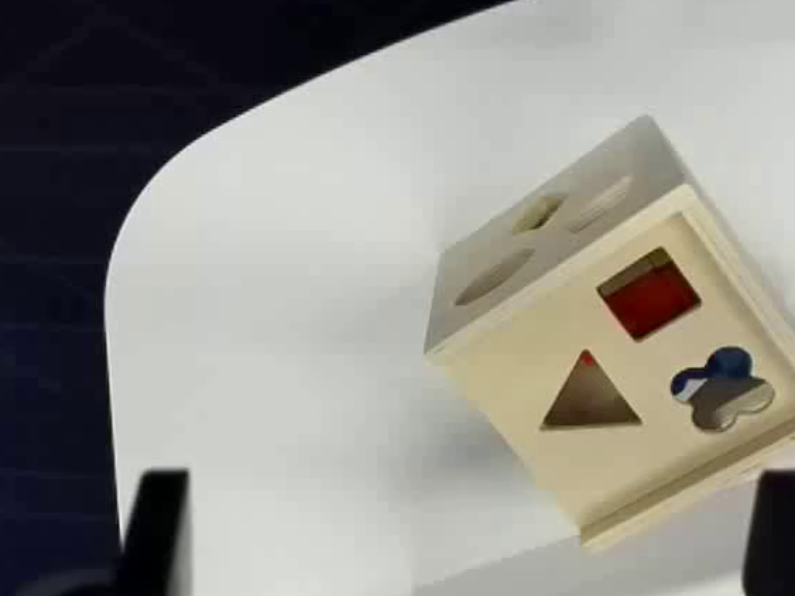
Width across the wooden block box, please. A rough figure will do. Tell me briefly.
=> For the wooden block box, the width is 14 centimetres.
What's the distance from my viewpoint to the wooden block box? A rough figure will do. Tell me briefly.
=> Looking through the camera, the wooden block box is about 49 centimetres away.
